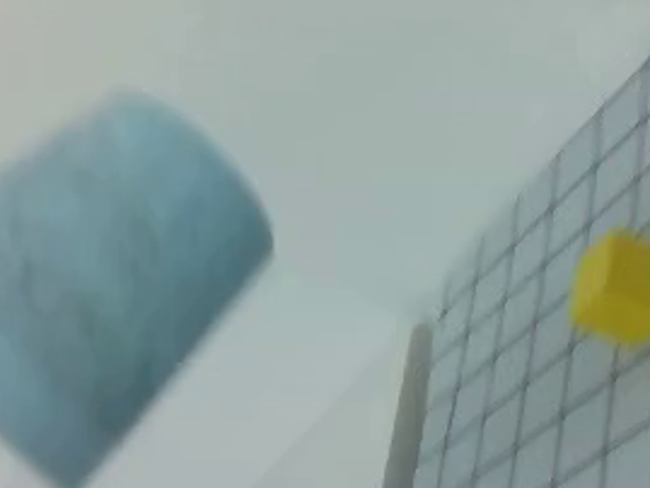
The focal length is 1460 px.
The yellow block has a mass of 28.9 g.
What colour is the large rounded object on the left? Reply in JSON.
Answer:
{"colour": "blue"}
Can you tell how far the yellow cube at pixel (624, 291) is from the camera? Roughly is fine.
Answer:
0.57 m
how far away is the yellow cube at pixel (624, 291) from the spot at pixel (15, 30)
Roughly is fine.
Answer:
0.37 m
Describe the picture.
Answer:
A blurry, tilted view shows a large blue rounded object on the left, a pale plain background, and a small yellow block by a gridded surface on the right.
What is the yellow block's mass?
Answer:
The yellow block's mass is 28.9 g.
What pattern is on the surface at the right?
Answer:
A grid of dark lines
